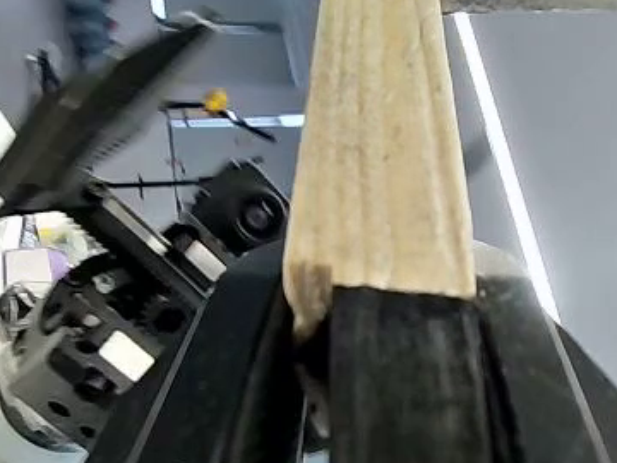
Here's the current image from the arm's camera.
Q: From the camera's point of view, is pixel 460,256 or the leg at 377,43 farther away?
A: The leg at 377,43.
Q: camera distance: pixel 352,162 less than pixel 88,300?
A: Yes.
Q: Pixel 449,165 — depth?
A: ~2.8 inches.
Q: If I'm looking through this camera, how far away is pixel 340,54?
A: ~3.4 inches.
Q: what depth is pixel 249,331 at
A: ~2.6 inches.
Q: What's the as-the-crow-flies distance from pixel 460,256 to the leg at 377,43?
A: ~1.7 inches.
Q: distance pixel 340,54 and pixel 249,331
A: ~1.9 inches.
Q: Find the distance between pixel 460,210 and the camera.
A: ~2.7 inches.
